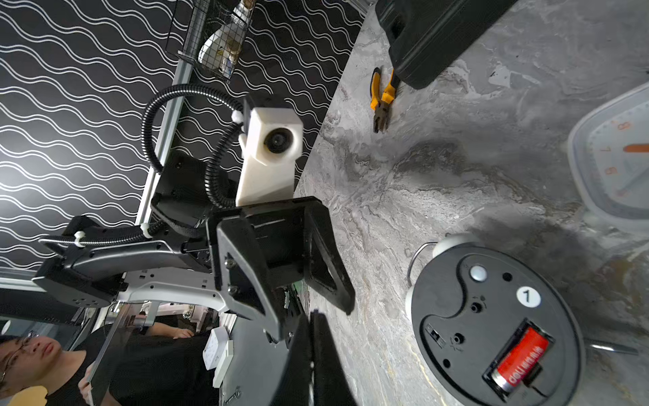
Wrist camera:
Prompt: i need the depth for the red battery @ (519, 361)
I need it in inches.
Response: Depth: 6.4 in.

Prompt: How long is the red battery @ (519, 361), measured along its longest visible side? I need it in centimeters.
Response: Approximately 4.8 cm.

